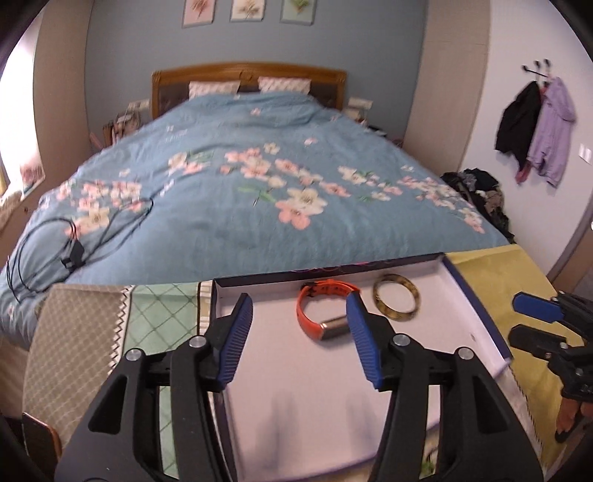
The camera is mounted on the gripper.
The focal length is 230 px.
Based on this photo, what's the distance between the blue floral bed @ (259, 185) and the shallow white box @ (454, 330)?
approximately 45.3cm

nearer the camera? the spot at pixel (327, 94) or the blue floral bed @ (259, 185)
the blue floral bed @ (259, 185)

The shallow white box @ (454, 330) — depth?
approximately 20.8cm

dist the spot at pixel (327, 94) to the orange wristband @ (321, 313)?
approximately 212.6cm

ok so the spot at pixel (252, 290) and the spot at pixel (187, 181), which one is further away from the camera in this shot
the spot at pixel (187, 181)

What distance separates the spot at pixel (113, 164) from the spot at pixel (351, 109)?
approximately 211.2cm

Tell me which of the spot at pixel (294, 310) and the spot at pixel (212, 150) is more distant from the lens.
the spot at pixel (212, 150)

